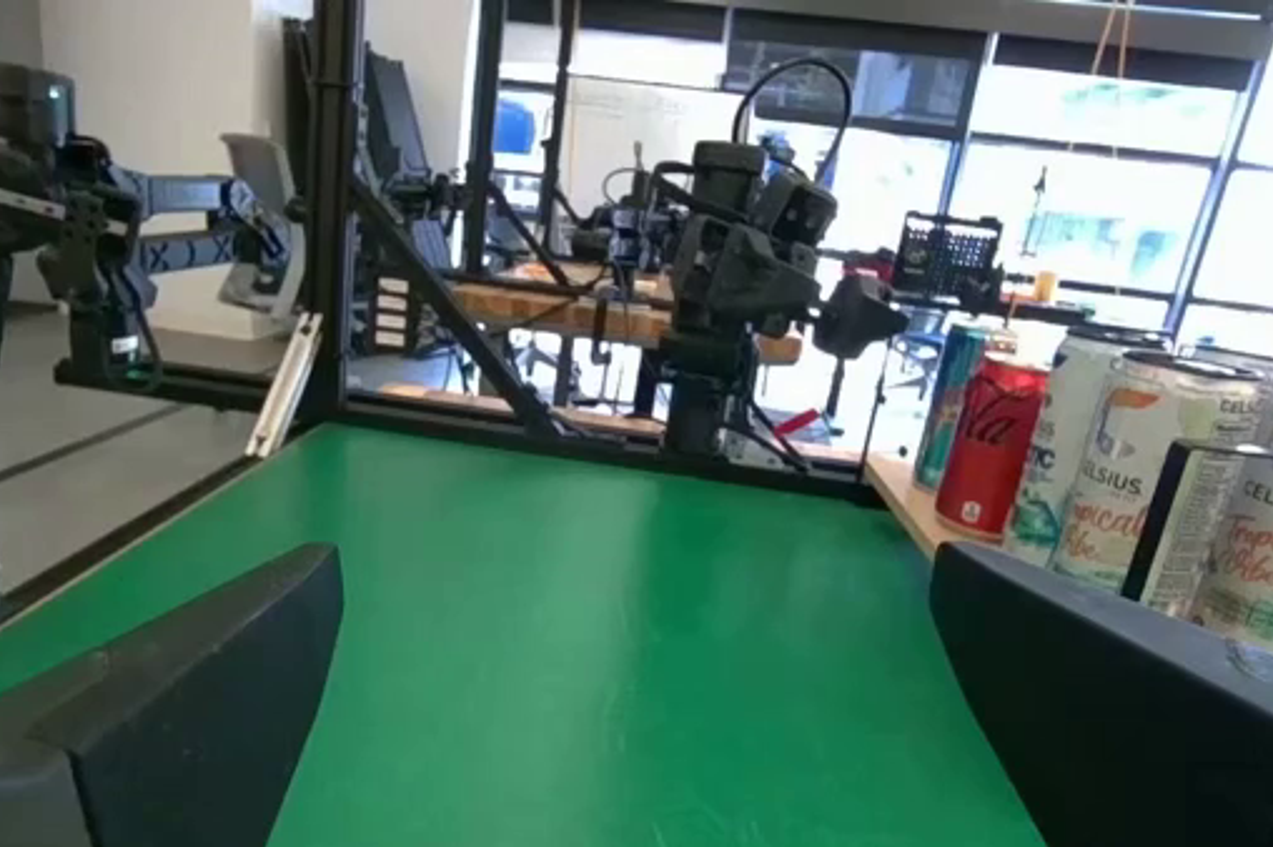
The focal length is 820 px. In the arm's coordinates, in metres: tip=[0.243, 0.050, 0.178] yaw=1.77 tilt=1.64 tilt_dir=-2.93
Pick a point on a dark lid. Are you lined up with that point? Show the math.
Dark lid: at (1211, 372)
Going straight down, the gripper lands: below the image
Error right in the image ≈ 0.318 m
Error up in the image ≈ 0.317 m
Image right, in the arm's axes = (cos(yaw), sin(yaw)) = (cos(1.77), sin(1.77)) = (-0.198, 0.980)
Image up, in the arm's axes = (-sin(yaw), cos(yaw)) = (-0.980, -0.198)
Move = error right · image right + error up · image up = 0.318 · (-0.198, 0.980) + 0.317 · (-0.980, -0.198) = (-0.374, 0.249) m
Goal = tip + move = (0.243, 0.050) + (-0.374, 0.249) = (-0.131, 0.299) m
Distance to move = √((-0.374)² + 0.249²) = 0.449 m
Lined up (within 0.02 m)? 0.449 ≥ 0.02, so no
